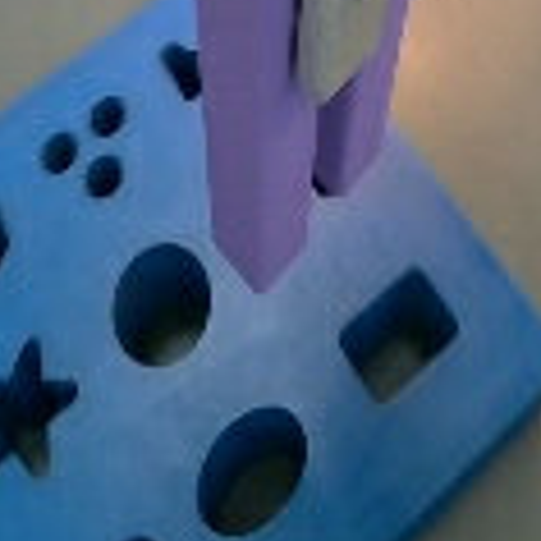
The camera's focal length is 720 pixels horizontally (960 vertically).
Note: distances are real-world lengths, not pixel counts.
what is distance between the spot at [281, 396] and the spot at [291, 350]
1.5 centimeters

Report the depth value at the spot at [492, 323].
a) 14.7 centimeters
b) 7.3 centimeters
c) 29.4 centimeters
c)

In this image, is the spot at [231, 309] over 20 centimeters away from the camera?
a) Yes
b) No
a)

